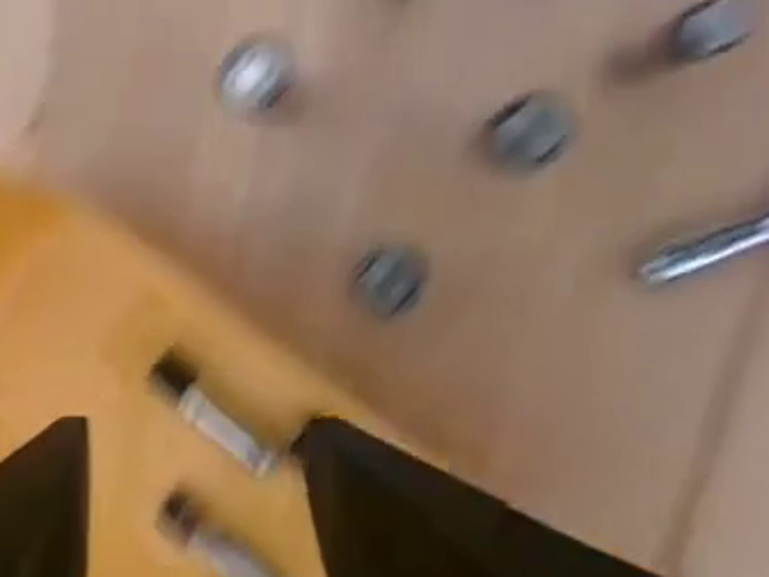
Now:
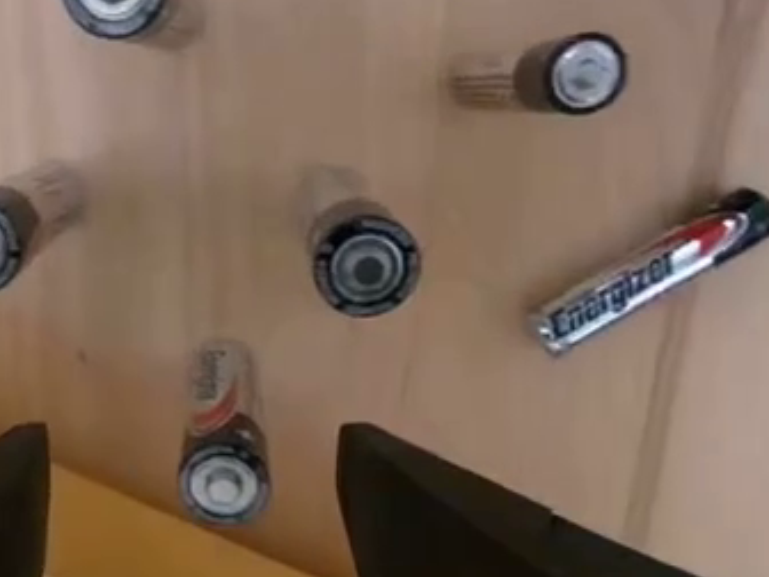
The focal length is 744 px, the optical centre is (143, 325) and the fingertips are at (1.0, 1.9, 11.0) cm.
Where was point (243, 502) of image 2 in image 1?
[401, 290]
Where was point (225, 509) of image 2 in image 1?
[389, 288]
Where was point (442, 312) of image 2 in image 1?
[568, 248]
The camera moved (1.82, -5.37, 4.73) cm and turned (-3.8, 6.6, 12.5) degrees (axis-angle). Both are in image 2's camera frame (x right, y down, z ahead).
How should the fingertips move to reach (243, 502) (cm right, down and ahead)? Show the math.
In image 1: (401, 290)
Lens distortion: small
Without the rotation = (401, 290) rotated by (3.8, -6.6, -12.5) degrees = (292, 198)
Disparity in y = 198 - 502 = -304 px
Pixels from centre = 198 - 325 = -127 px
Depth = (focal length × move down - pixels from centre × move ahead) / disparity = (744 × (-5.37) - (-127) × 4.73) / (-304) = (-3995.28 - (-600.71)) / (-304) = -3394.57 / (-304) = 11.2 cm
Right of the camera = (x - centre x) × depth / focal length = (243 - 143) × 11.2 / 744 = 1.5 cm
Down from the camera = (y - centre y) × depth / focal length = (502 - 325) × 11.2 / 744 = 2.7 cm
From the fingertips = (right, down, depth) - fingertips = (1.5, 2.7, 11.2) - (1.0, 1.9, 11.0) = (0.5, 0.8, 0.2) cm
Between the fingers? yes
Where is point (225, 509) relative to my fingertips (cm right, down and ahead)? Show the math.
In image 1: (389, 288)
Lens distortion: small
Without the rotation = (389, 288) rotated by (3.8, -6.6, -12.5) degrees = (280, 198)
Disparity in y = 198 - 509 = -311 px
Pixels from centre = 198 - 325 = -127 px
Depth = (focal length × move down - pixels from centre × move ahead) / disparity = (744 × (-5.37) - (-127) × 4.73) / (-311) = (-3995.28 - (-600.71)) / (-311) = -3394.57 / (-311) = 10.9 cm
Right of the camera = (x - centre x) × depth / focal length = (225 - 143) × 10.9 / 744 = 1.2 cm
Down from the camera = (y - centre y) × depth / focal length = (509 - 325) × 10.9 / 744 = 2.7 cm
From the fingertips = (right, down, depth) - fingertips = (1.2, 2.7, 10.9) - (1.0, 1.9, 11.0) = (0.2, 0.8, -0.1) cm
Between the fingers? yes
